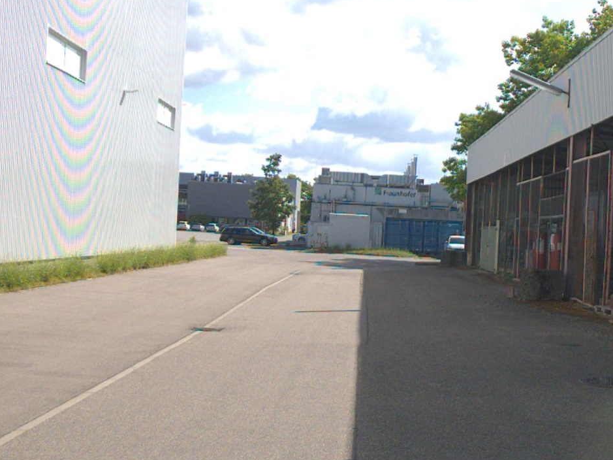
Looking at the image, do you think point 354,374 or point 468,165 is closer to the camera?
point 354,374

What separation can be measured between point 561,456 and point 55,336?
906 centimetres

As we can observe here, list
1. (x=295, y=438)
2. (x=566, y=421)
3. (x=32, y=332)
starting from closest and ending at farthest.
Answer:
1. (x=295, y=438)
2. (x=566, y=421)
3. (x=32, y=332)

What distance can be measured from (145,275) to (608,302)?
13803mm

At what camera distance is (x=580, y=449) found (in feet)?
24.5

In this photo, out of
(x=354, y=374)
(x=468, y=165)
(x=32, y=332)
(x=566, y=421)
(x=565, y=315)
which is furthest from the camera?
(x=468, y=165)

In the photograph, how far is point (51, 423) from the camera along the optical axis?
863 centimetres

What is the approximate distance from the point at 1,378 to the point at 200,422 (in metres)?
2.95

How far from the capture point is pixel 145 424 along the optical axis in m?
8.42

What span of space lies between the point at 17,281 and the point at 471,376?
12402 millimetres

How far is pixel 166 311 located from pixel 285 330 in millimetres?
3702

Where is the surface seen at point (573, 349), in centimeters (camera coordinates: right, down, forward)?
(364, 155, 1418)

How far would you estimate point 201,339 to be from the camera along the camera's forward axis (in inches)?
608

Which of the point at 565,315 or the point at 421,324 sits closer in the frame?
the point at 421,324

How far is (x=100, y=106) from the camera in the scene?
3707 centimetres

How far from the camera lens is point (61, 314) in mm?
17716

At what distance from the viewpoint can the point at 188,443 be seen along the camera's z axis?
25.4 feet

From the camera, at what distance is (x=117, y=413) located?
8.90 metres

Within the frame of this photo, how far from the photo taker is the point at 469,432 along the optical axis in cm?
814

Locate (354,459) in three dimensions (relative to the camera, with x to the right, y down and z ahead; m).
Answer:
(0.33, 1.49, 7.20)

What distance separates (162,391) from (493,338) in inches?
270

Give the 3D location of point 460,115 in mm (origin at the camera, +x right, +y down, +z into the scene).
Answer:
(9172, -6516, 62267)

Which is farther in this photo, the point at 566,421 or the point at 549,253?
the point at 549,253
